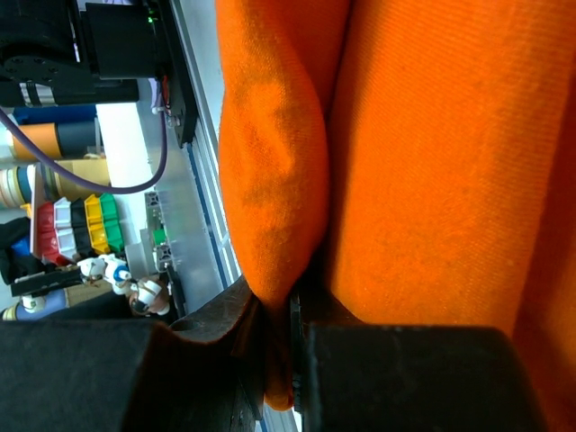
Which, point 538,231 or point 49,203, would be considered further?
point 49,203

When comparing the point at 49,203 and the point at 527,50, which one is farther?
the point at 49,203

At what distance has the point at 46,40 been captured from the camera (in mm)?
263

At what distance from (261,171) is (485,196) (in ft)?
0.174

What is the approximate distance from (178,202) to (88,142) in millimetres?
2415

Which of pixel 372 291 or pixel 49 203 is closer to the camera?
pixel 372 291

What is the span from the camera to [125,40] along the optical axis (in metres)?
0.303

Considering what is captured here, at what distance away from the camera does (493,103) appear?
0.198 feet

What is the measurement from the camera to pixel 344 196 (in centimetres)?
9.9

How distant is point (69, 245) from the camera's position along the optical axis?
6.562 ft

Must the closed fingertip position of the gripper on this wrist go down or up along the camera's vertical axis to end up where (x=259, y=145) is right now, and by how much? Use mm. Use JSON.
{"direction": "up", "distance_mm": 37}

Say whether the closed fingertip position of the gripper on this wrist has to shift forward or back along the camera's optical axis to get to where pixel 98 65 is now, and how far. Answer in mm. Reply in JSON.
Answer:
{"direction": "forward", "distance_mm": 156}

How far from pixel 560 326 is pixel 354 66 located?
74 mm

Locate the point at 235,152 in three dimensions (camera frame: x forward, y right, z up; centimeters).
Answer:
(9.8, -1.7, 1.7)

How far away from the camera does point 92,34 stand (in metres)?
0.293

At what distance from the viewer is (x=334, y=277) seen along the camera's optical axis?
4.08 inches

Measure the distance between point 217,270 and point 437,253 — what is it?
0.276 m

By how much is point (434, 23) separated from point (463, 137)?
0.91 inches

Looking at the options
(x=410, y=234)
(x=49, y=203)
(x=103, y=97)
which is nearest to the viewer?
(x=410, y=234)

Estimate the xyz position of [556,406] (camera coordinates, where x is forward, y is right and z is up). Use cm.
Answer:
(6.8, 5.0, -3.7)

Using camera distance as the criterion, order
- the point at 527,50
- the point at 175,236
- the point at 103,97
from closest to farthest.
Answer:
the point at 527,50 < the point at 175,236 < the point at 103,97

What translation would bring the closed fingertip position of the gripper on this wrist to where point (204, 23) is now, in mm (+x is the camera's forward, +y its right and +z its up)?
(88, -56, 147)

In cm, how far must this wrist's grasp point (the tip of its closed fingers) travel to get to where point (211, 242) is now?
19.7

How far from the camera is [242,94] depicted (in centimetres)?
9.2

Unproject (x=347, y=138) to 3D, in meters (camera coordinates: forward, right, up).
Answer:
(0.096, 0.014, 0.021)

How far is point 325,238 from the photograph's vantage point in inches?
4.22
